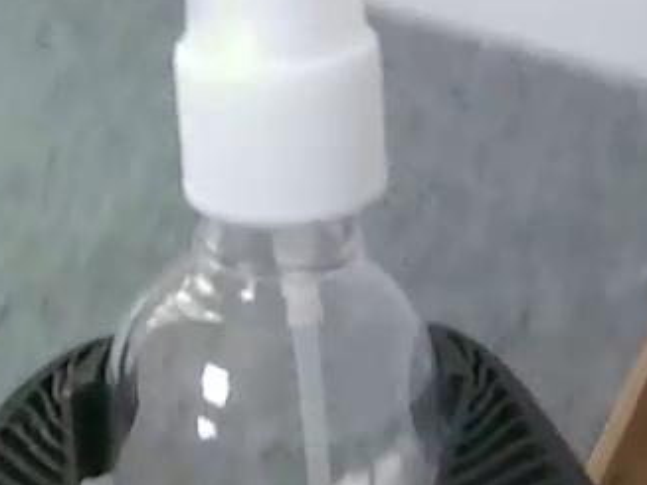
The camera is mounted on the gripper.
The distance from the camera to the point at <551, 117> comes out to 39.3 cm.
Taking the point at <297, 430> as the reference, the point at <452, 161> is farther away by 27.3 cm.
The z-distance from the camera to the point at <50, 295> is 35.0 cm.
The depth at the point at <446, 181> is 37.3 cm.
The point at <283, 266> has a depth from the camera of 10.3 cm.
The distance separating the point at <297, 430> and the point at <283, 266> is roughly 2.0 cm.
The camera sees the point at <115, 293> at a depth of 34.8 cm.
